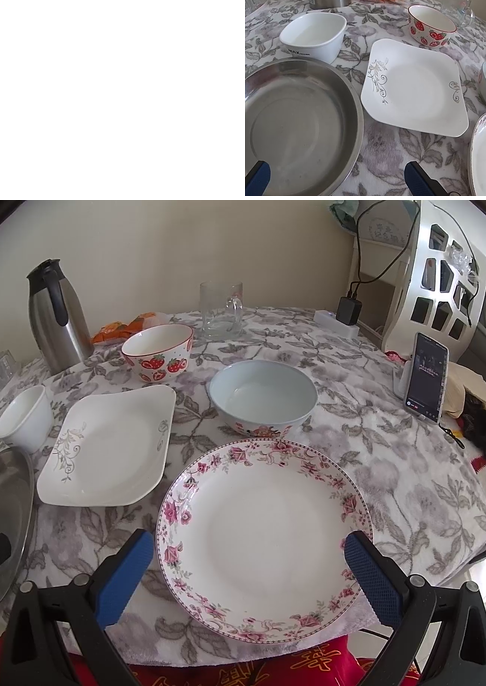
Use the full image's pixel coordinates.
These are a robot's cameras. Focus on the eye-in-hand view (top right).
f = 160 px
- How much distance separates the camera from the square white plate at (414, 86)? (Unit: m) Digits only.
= 0.255
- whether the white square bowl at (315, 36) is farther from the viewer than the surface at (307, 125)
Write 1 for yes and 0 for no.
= 1
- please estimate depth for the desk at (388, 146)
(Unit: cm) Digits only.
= 20.3
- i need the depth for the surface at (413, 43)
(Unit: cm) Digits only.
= 32.5
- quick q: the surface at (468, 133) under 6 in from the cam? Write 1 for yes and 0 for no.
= 0
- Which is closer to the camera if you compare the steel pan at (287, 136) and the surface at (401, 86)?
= steel pan at (287, 136)
